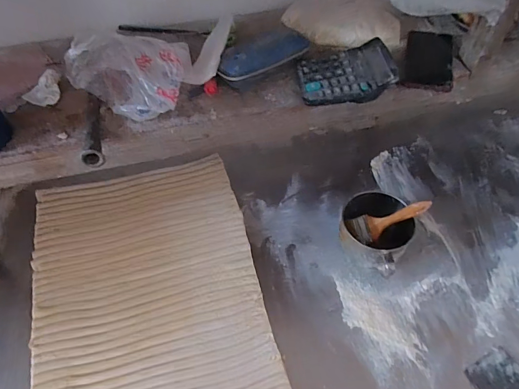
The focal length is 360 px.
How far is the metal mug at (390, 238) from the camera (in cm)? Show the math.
Opposite edges: (392, 195), (357, 265)
Actual size ~ 16.7 cm
Size in the image = sqrt((392 - 357)**2 + (265 - 195)**2) = 78 px
Depth = focal length * actual size / size in the image = 360 * 16.7 / 78 = 77.1 cm
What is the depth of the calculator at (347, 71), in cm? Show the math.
Opposite edges: (301, 92), (395, 64)
Actual size ~ 16.4 cm
Size in the image = sqrt((395 - 301)**2 + (92 - 64)**2) = 98 px
Depth = focal length * actual size / size in the image = 360 * 16.4 / 98 = 60.2 cm
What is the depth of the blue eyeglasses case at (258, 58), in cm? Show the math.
Opposite edges: (219, 76), (298, 33)
Actual size ~ 15.5 cm
Size in the image = sqrt((298 - 219)**2 + (76 - 33)**2) = 90 px
Depth = focal length * actual size / size in the image = 360 * 15.5 / 90 = 62.0 cm
